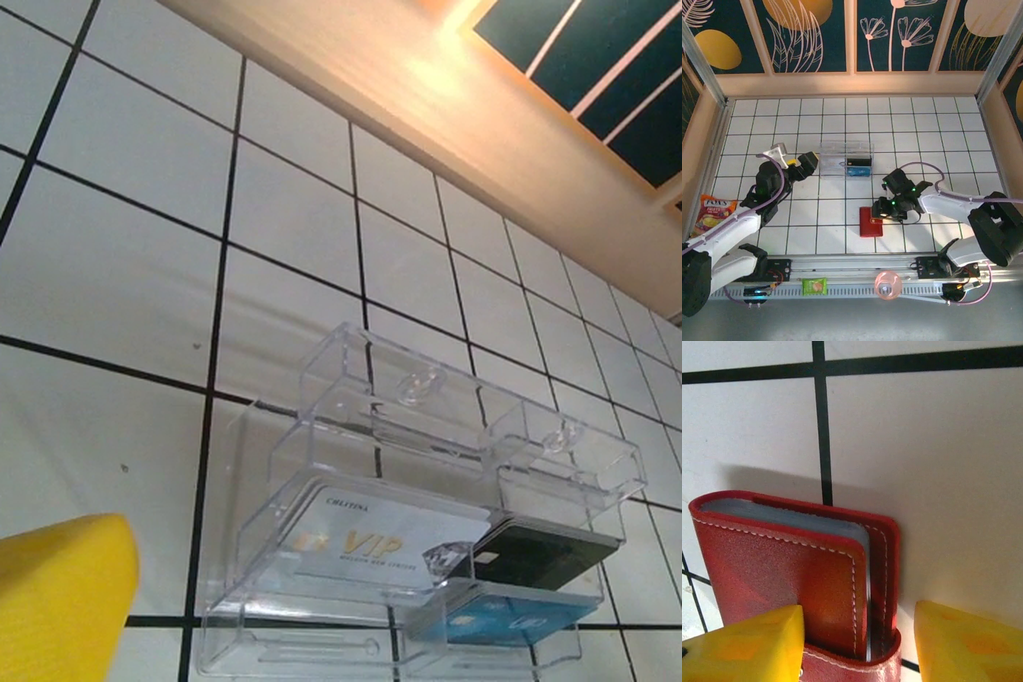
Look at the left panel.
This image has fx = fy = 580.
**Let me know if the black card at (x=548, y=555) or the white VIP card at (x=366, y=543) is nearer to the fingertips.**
The white VIP card.

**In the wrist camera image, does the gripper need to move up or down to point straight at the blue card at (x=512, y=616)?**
Down.

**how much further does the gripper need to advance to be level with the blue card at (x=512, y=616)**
~11.8 cm.

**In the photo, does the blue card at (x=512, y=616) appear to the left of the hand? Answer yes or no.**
No.

